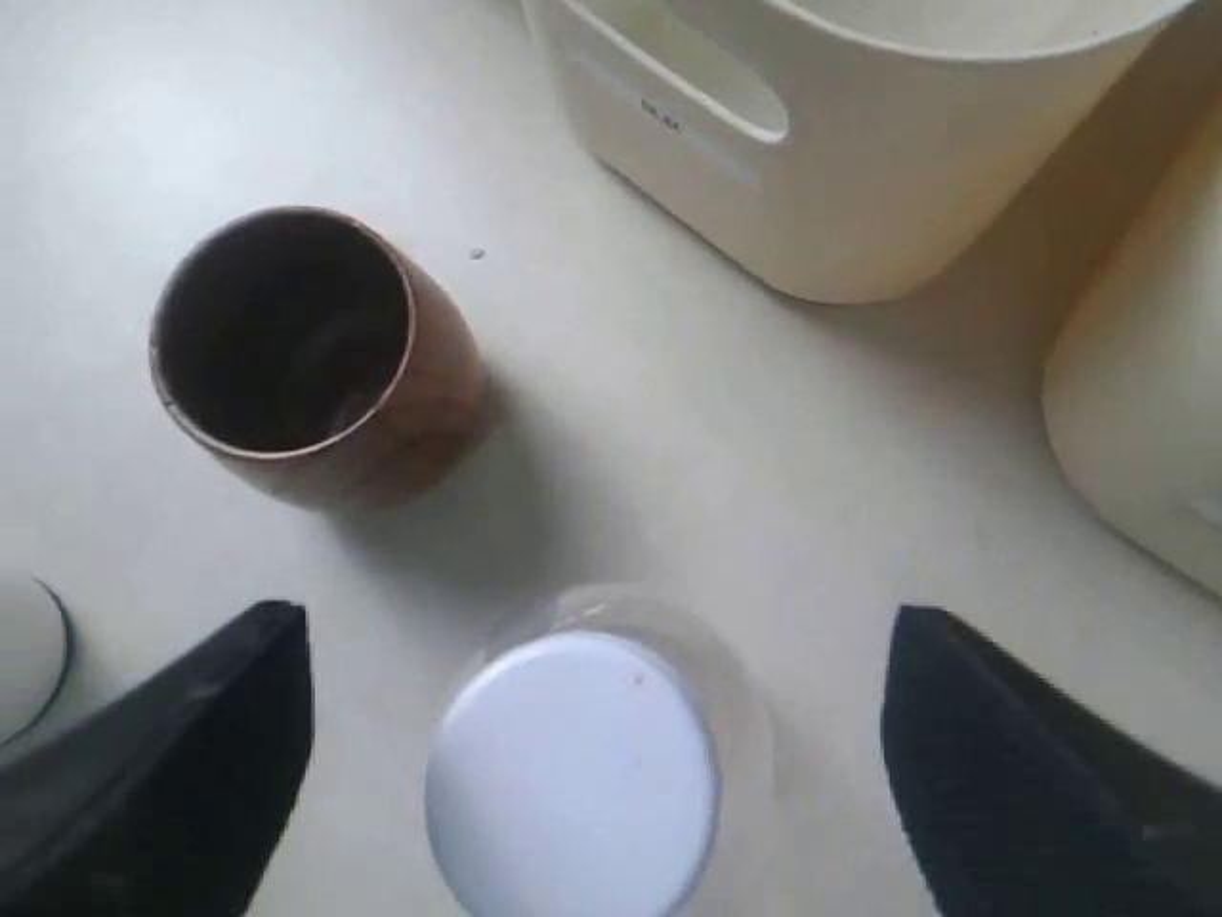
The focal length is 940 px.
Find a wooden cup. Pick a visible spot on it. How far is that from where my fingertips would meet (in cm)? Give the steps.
Where the fingertips would meet: pixel (604, 667), depth ≈ 12.0 cm
Wooden cup: pixel (312, 358), depth ≈ 28.1 cm
Ahead = object depth - fingertip depth = 28.1 - 12.0 = 16.1 cm
Right of the fingertips ≈ -8.8 cm
Down from the fingertips ≈ -5.0 cm
Straight-line distance = √(ahead² + right² + down²) = √(16.1² + (-8.8)² + (-5.0)²) = 19.0 cm
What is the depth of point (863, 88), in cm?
16.9
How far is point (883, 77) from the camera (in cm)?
16.5
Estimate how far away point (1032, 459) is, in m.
0.275
